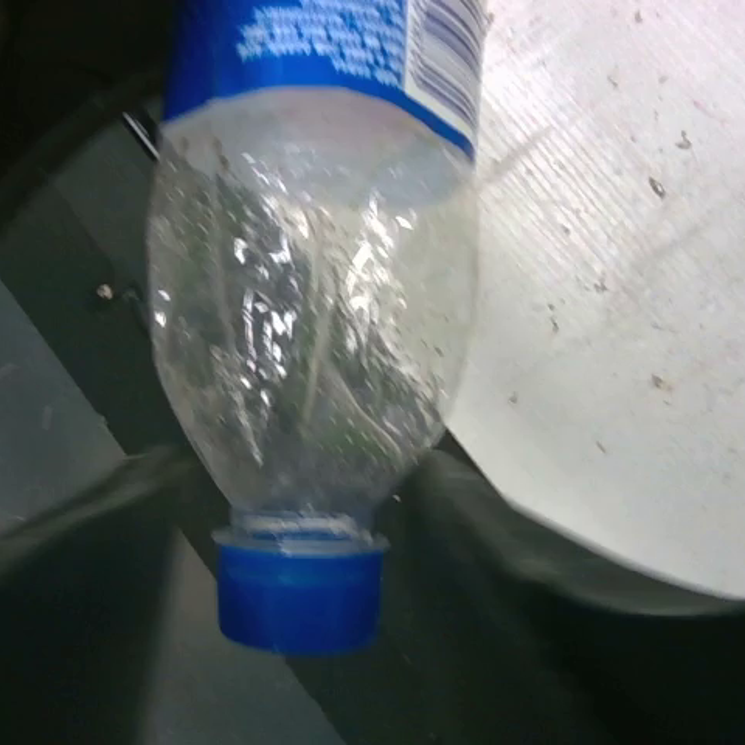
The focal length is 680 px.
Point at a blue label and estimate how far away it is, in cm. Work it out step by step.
Location: (393, 50)
Edge pixels: (176, 40), (478, 79)
Span in the image = sqrt((478 - 176)^2 + (79 - 40)^2) = 305 px
Real span ≈ 5.6 cm
Distance = focal length * real span / span in the image = 680 * 5.6 / 305 = 12.5 cm
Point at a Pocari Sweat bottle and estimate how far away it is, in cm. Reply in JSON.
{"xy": [315, 216], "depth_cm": 10.7}
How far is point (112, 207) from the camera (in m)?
0.42
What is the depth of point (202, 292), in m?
0.11
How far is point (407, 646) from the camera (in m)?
0.38
